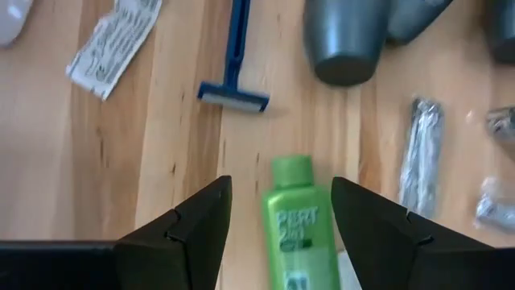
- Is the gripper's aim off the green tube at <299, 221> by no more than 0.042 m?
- Yes.
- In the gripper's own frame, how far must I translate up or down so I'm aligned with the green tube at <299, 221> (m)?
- Down by 0.023 m.
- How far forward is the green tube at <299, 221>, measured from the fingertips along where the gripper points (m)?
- About 0.012 m.
